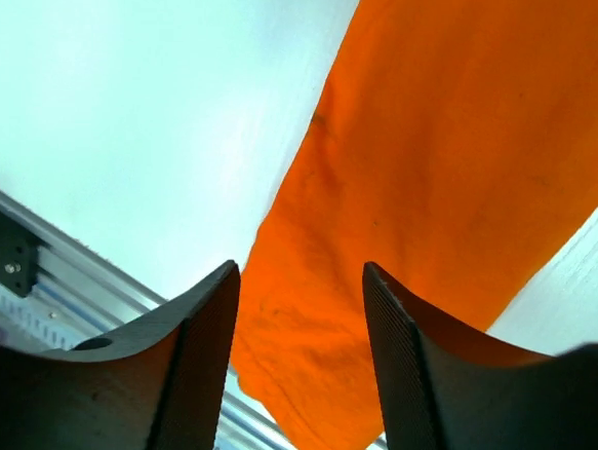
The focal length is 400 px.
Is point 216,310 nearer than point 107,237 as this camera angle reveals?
Yes

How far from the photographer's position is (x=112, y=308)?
1.114 feet

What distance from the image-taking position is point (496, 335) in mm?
214

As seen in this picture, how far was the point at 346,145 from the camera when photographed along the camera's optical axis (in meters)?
0.194

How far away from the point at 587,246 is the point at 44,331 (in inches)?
17.24

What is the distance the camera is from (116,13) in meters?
0.240

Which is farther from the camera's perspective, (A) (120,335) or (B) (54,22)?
(B) (54,22)

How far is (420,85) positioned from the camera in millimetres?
173

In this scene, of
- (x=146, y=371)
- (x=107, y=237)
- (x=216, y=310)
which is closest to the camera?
(x=146, y=371)

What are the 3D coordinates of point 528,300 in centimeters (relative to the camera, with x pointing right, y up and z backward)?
(11.7, -3.8, -20.1)

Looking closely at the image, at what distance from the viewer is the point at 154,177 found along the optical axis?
272 mm

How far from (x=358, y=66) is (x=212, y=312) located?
0.131 meters

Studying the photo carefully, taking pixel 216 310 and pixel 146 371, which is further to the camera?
pixel 216 310

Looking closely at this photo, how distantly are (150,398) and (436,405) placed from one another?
0.049m

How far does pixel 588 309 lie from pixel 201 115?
23.1 cm

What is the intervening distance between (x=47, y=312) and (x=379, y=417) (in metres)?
0.313

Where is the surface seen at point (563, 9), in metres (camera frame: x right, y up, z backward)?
(0.098, 0.080, -0.145)

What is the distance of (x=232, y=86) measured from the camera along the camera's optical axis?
226mm

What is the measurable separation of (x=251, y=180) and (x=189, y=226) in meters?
0.063

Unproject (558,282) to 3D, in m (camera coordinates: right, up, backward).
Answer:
(0.127, -0.028, -0.192)

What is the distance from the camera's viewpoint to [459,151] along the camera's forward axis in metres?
0.174

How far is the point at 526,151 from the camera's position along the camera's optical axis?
0.540ft

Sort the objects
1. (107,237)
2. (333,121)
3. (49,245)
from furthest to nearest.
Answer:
1. (49,245)
2. (107,237)
3. (333,121)
